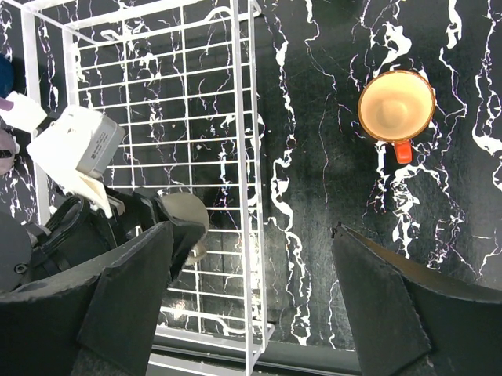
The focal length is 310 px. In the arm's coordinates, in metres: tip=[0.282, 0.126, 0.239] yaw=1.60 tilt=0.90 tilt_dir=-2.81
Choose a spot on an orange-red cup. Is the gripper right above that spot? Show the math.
Orange-red cup: at (396, 106)
Where the gripper would land: (319, 202)
Error right in the picture ≈ 0.079 m
Error up in the picture ≈ 0.094 m
Picture right, in the arm's axes = (cos(yaw), sin(yaw)) = (cos(1.60), sin(1.60)) = (-0.029, 1.000)
Picture up, in the arm's axes = (-sin(yaw), cos(yaw)) = (-1.000, -0.029)
Move = error right × picture right + error up × picture up = 0.079 × (-0.029, 1.000) + 0.094 × (-1.000, -0.029) = (-0.096, 0.076) m
Target = tip + move = (0.282, 0.126) + (-0.096, 0.076) = (0.186, 0.202) m
Length of the move = √((-0.096)² + 0.076²) = 0.122 m
Lined up (within 0.02 m)? 0.122 ≥ 0.02, so no
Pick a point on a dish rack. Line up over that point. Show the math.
Dish rack: at (166, 66)
Where the gripper would land: (319, 202)
Error right in the picture ≈ -0.203 m
Error up in the picture ≈ 0.182 m
Picture right, in the arm's axes = (cos(yaw), sin(yaw)) = (cos(1.60), sin(1.60)) = (-0.029, 1.000)
Picture up, in the arm's axes = (-sin(yaw), cos(yaw)) = (-1.000, -0.029)
Move = error right × picture right + error up × picture up = -0.203 × (-0.029, 1.000) + 0.182 × (-1.000, -0.029) = (-0.176, -0.208) m
Target = tip + move = (0.282, 0.126) + (-0.176, -0.208) = (0.106, -0.082) m
Length of the move = √((-0.176)² + (-0.208)²) = 0.272 m
Lined up before moving (within 0.02 m)? 0.272 ≥ 0.02, so no
